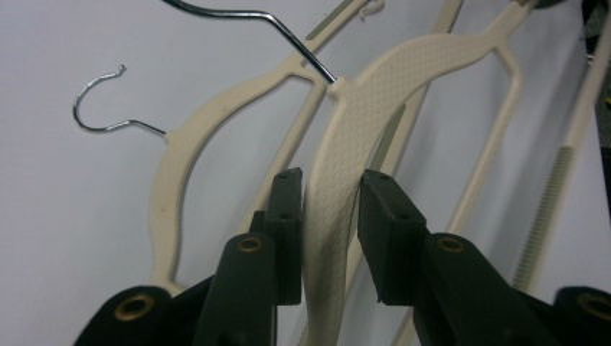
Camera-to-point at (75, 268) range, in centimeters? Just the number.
16.4
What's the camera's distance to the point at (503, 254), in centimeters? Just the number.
15.7
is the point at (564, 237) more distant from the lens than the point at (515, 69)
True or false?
False
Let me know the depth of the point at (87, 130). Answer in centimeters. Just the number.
20.0
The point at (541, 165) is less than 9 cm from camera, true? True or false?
False
